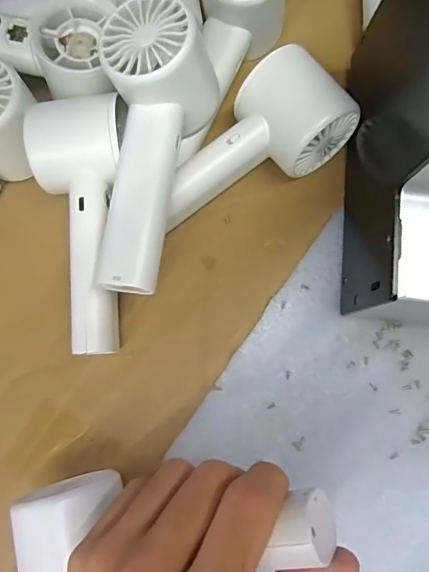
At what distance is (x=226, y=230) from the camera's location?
290 millimetres

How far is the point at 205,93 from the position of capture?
0.264 meters

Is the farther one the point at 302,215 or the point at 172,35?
the point at 302,215

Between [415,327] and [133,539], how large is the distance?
208mm

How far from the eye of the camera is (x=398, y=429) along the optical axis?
270mm

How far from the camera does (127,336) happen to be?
0.896 feet

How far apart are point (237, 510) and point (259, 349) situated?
12.7cm

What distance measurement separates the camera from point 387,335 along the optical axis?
0.919ft

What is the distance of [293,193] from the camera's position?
11.69 inches

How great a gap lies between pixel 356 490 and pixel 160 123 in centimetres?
24.3

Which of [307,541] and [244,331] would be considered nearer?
[307,541]

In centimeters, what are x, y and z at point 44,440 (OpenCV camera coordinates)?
(-10.3, 9.4, 26.3)

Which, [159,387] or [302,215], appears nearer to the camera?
[159,387]

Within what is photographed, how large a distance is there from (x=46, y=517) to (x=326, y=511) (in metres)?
0.133

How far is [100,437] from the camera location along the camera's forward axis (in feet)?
0.859

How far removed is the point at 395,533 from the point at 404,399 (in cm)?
7.8

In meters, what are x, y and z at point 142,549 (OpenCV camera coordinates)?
(-0.026, 0.096, 0.159)

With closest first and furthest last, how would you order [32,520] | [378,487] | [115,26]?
[32,520] → [115,26] → [378,487]

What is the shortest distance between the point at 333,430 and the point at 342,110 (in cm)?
19.0

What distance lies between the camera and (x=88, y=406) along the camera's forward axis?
0.879 ft

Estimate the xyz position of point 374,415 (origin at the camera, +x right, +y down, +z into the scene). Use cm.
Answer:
(9.8, 7.9, 27.1)

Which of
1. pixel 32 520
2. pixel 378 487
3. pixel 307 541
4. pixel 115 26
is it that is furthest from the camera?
pixel 378 487

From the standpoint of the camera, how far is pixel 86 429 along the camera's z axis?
264 mm
